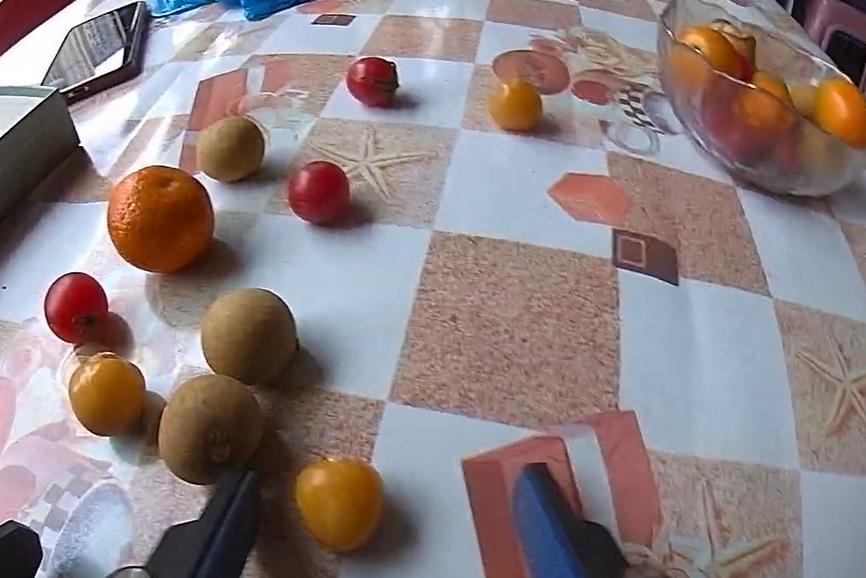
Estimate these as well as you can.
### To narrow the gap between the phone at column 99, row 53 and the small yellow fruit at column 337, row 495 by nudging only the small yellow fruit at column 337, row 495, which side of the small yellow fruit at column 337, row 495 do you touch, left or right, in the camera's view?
right

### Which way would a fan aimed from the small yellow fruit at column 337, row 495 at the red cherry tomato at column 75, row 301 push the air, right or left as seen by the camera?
left

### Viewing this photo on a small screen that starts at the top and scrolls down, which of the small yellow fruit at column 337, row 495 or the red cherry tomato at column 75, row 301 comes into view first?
the red cherry tomato

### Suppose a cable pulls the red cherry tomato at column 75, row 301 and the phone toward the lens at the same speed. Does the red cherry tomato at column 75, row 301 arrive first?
yes

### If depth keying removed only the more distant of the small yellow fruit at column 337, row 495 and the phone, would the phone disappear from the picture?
yes

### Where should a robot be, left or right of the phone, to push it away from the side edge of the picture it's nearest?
left

